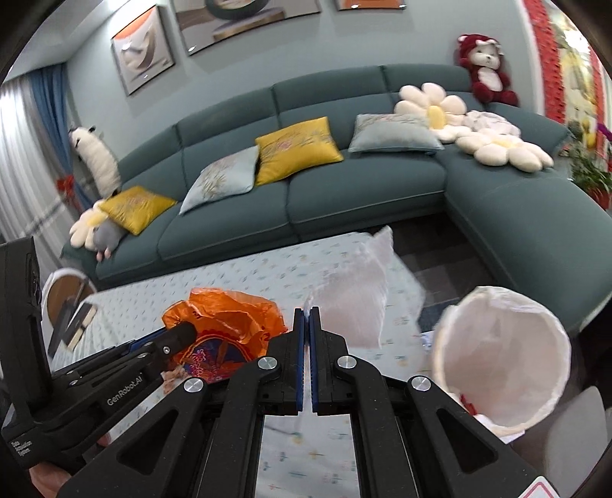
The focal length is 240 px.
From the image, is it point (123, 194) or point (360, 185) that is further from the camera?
point (123, 194)

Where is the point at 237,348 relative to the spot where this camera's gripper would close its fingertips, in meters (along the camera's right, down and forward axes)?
(-0.052, 0.029, 0.031)

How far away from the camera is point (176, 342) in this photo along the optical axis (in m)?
0.140

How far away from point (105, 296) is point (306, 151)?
42.60 inches

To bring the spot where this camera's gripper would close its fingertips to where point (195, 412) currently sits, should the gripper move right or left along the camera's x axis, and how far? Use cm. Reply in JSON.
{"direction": "left", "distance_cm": 3.4}

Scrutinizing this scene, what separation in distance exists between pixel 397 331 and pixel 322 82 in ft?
4.742

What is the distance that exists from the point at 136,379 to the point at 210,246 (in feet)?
3.259

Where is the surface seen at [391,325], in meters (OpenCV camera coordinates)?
(0.137, 0.111, 0.362)

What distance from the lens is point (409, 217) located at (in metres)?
0.992

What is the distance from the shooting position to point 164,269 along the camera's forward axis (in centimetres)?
107.7

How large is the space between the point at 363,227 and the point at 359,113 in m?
0.744

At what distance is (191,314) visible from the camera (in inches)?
6.38

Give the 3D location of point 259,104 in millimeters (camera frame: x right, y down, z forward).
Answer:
(-301, -959, 1248)

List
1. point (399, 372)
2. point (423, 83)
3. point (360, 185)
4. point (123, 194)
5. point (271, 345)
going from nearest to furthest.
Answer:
point (271, 345), point (399, 372), point (360, 185), point (423, 83), point (123, 194)

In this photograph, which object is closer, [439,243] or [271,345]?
[271,345]

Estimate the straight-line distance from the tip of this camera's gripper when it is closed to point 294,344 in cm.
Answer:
3.7

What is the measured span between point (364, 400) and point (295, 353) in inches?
1.43

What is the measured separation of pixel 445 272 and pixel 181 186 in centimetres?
164.2

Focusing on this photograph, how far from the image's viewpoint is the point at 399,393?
0.223 ft

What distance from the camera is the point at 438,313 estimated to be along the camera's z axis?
806mm

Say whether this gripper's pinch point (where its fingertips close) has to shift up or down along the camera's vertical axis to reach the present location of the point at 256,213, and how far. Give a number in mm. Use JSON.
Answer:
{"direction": "up", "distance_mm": 223}

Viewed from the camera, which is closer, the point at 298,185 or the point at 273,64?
the point at 298,185

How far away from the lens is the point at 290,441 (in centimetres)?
25.7

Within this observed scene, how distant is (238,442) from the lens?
4.5 centimetres

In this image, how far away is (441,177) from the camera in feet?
2.772

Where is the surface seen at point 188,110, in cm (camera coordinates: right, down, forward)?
(-84.9, -105.1, 129.6)

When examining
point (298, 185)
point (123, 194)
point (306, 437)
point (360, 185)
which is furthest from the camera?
point (123, 194)
